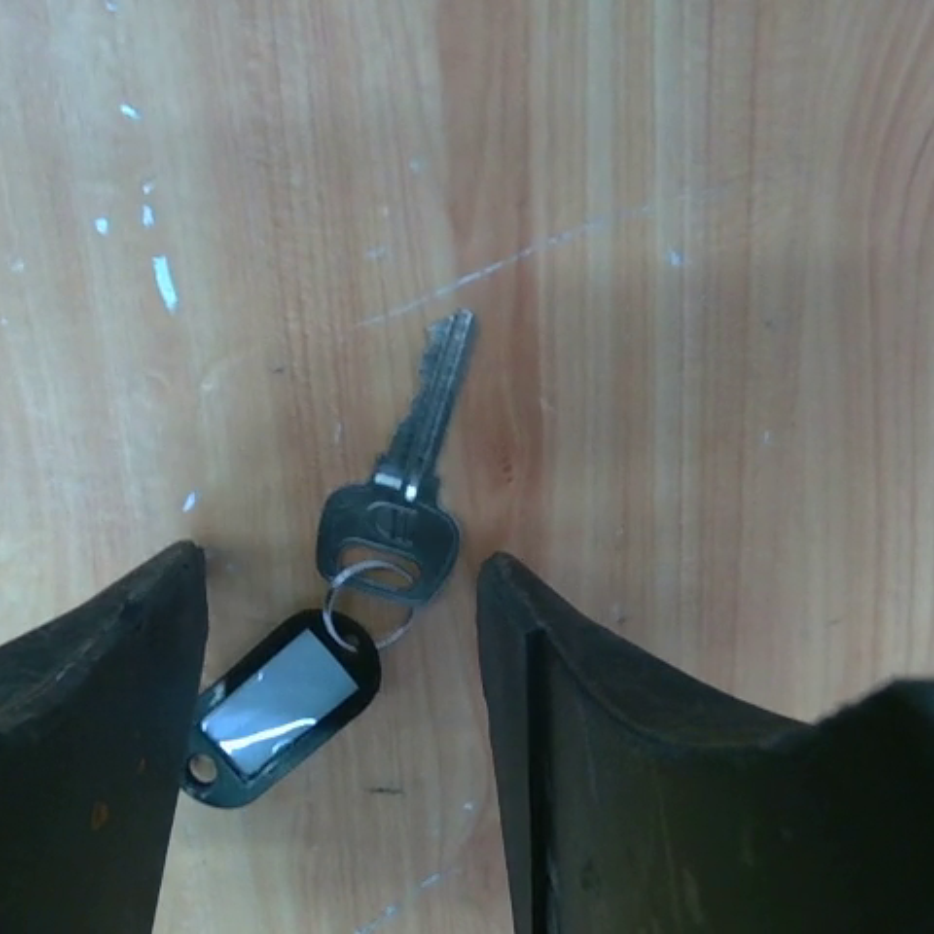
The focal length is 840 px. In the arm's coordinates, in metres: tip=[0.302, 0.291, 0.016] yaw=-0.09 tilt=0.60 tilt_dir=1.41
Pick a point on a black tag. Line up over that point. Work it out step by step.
Black tag: at (304, 682)
Spot straight below the gripper: (339, 559)
Gap right in the image ≈ -0.007 m
Gap up in the image ≈ -0.022 m
Image right, in the arm's axes = (cos(yaw), sin(yaw)) = (cos(-0.09), sin(-0.09)) = (0.996, -0.090)
Image up, in the arm's axes = (-sin(yaw), cos(yaw)) = (0.090, 0.996)
Move = gap right · image right + gap up · image up = -0.007 · (0.996, -0.090) + (-0.022) · (0.090, 0.996) = (-0.009, -0.021) m
New position = tip + move = (0.302, 0.291) + (-0.009, -0.021) = (0.293, 0.270) m
Distance to move = √((-0.009)² + (-0.021)²) = 0.023 m
Already lined up (within 0.02 m)? 0.023 ≥ 0.02, so no
